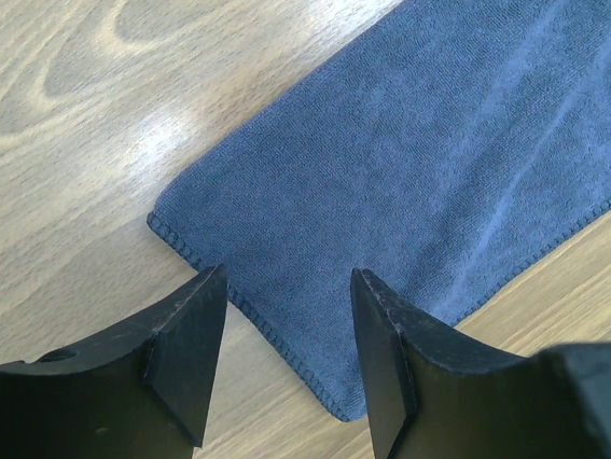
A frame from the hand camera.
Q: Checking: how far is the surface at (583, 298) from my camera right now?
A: 22.8 cm
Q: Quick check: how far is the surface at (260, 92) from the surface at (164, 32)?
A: 4.3 cm
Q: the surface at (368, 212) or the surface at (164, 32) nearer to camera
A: the surface at (164, 32)
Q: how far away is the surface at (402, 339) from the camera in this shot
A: 8.3 cm
